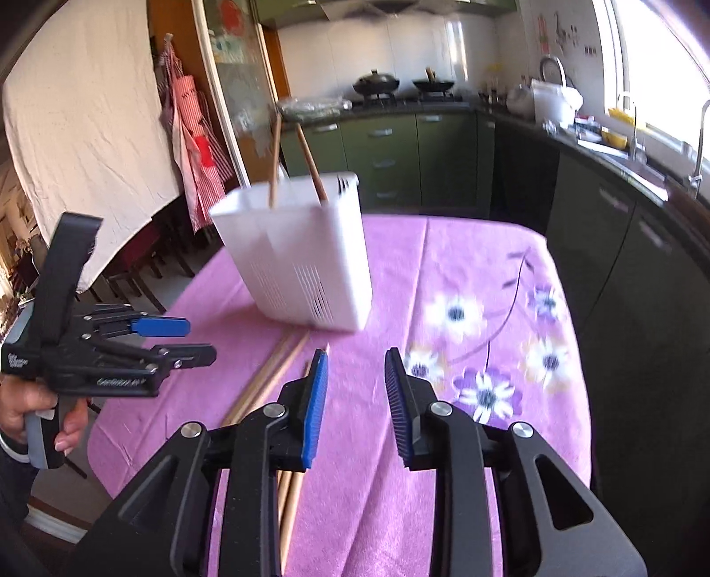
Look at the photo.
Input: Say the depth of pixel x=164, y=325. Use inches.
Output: 8.2 in
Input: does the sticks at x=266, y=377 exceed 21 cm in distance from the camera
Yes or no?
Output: yes
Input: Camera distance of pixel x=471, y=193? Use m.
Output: 1.720 m
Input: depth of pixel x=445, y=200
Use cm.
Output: 179.3 cm
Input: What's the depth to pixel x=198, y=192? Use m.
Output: 1.083 m
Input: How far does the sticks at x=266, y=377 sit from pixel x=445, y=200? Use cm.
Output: 185.1 cm
